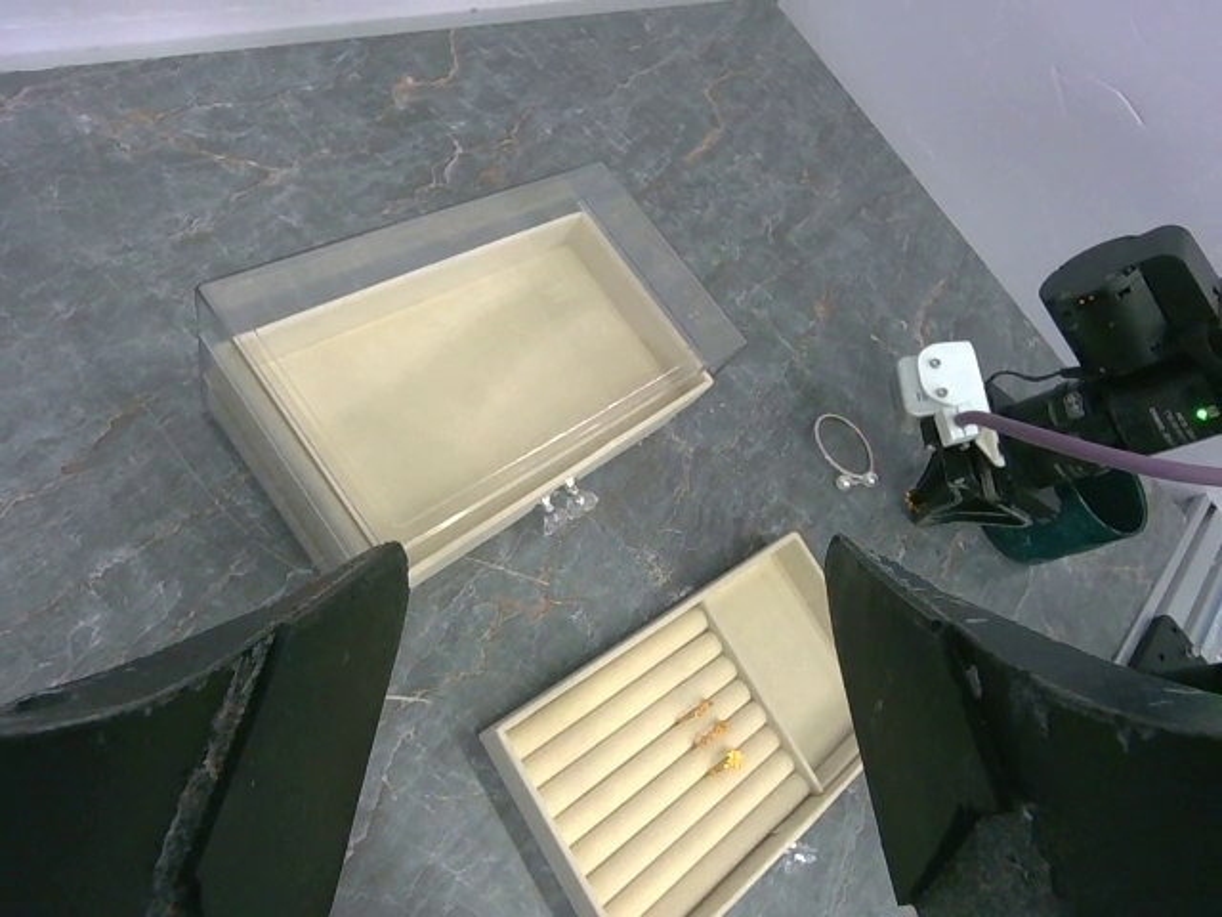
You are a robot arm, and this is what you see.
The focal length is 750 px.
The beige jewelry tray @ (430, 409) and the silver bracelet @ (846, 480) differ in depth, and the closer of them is the beige jewelry tray.
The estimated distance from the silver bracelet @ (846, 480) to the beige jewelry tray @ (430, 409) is 31 centimetres.
